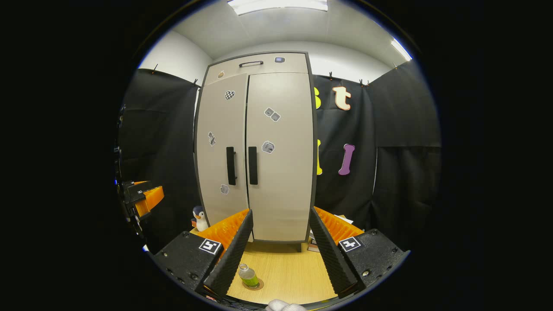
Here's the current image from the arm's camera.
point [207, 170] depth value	0.457 m
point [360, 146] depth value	0.943 m
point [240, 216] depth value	0.131 m
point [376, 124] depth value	0.869 m
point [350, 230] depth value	0.085 m
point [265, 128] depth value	0.413 m
